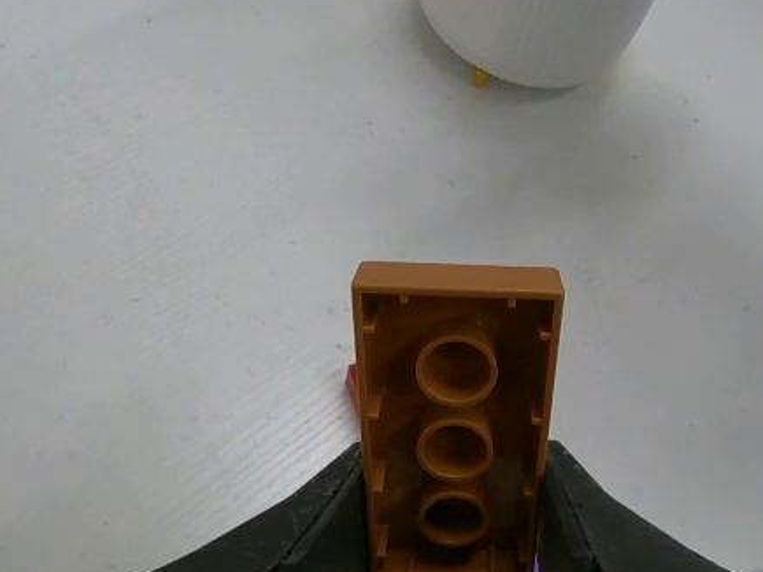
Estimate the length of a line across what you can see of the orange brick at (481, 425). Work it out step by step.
True span ≈ 3.2 cm
Endpoints: (360, 423), (550, 427)
Span in pixels = √((550 - 360)² + (427 - 423)²) = 190 px
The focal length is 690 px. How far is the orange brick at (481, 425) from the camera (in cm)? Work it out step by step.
Depth = focal length × true span / span in pixels = 690 × 3.2 / 190 = 11.6 cm
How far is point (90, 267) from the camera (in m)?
0.324
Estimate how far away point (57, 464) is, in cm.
28.7
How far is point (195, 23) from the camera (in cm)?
39.8
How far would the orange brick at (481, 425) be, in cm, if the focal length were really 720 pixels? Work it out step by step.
Depth = focal length × true span / span in pixels = 720 × 3.2 / 190 = 12.1 cm
